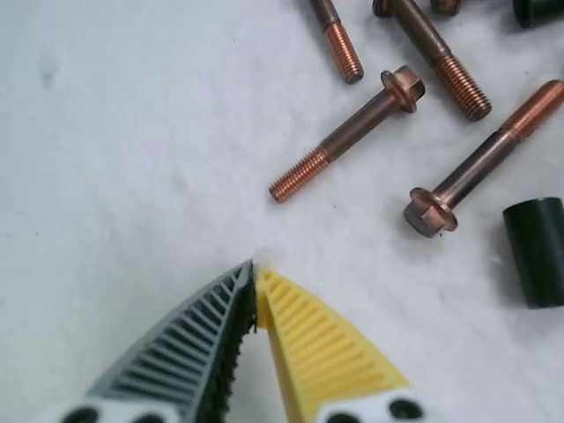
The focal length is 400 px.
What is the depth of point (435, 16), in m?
0.165
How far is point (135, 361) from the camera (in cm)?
8.7
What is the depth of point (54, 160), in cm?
20.1
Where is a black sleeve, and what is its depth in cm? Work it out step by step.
Position in the image: (536, 252)
Edge pixels: (533, 199), (533, 307)
Size in pixels = 307 - 199 = 108 px
Physical size ≈ 3.4 cm
Distance = focal length * physical size / size in pixels = 400 * 3.4 / 108 = 12.6 cm
